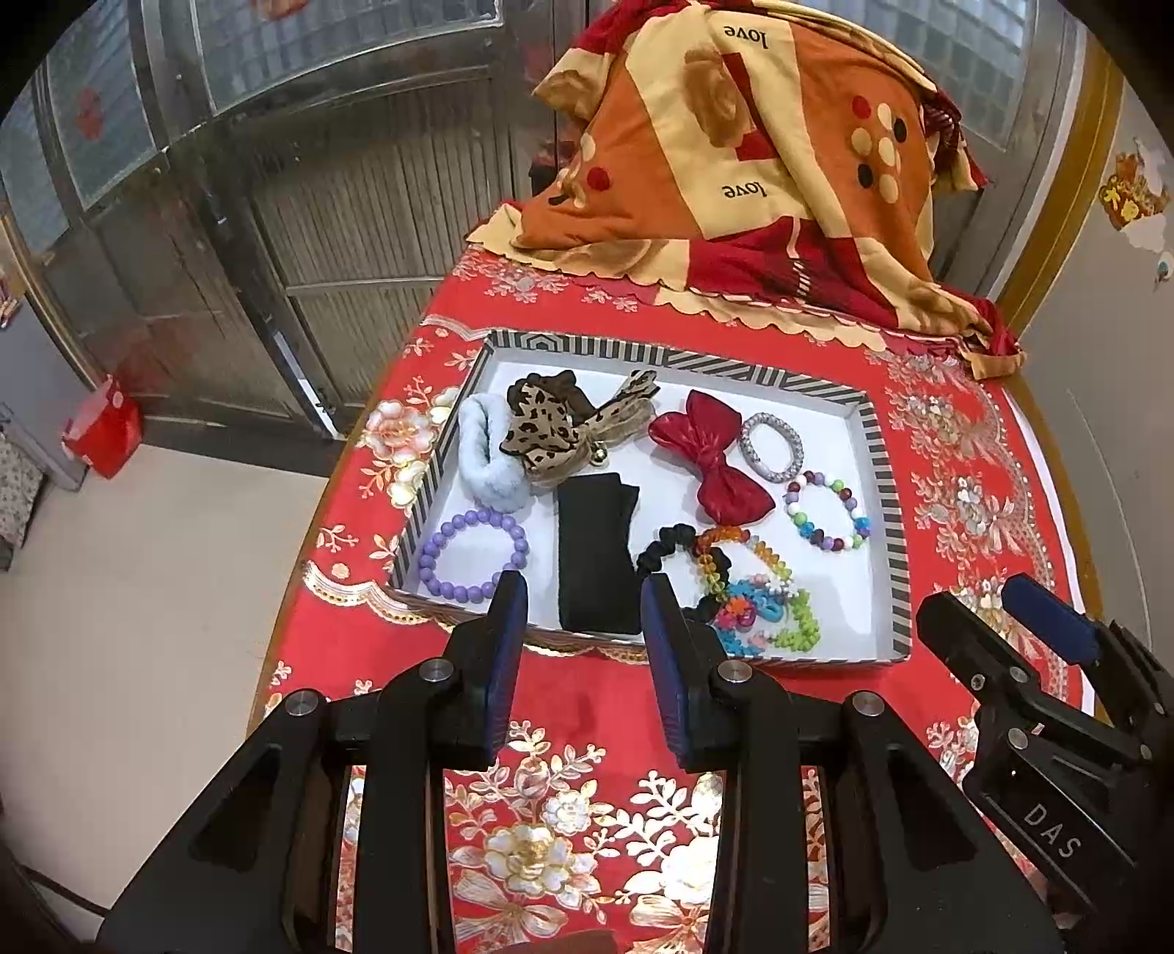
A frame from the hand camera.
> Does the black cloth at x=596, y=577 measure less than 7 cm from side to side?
Yes
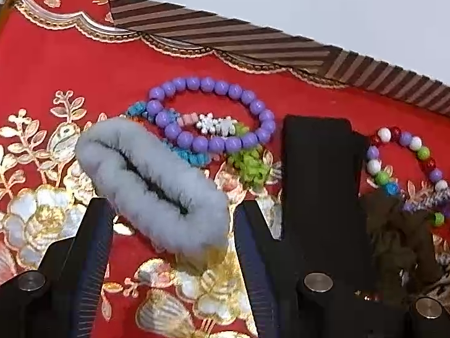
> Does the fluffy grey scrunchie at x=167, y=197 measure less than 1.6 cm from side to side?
No
